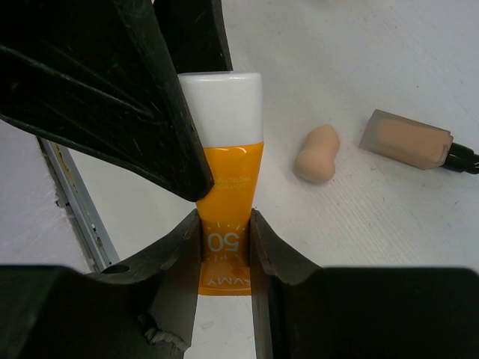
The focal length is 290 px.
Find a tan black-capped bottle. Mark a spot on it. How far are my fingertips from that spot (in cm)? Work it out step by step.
Where the fingertips would meet: at (227, 216), depth ≈ 14.9 cm
Tan black-capped bottle: at (423, 146), depth ≈ 25.0 cm
Forward = object depth - fingertip depth = 25.0 - 14.9 = 10.1 cm
Right of the fingertips ≈ 16.4 cm
Down from the fingertips ≈ -4.9 cm
Total distance = √(forward² + right² + down²) = √(10.1² + 16.4² + (-4.9)²) = 19.9 cm
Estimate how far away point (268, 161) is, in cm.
31.1
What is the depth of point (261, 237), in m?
0.104
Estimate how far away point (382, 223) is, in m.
0.278
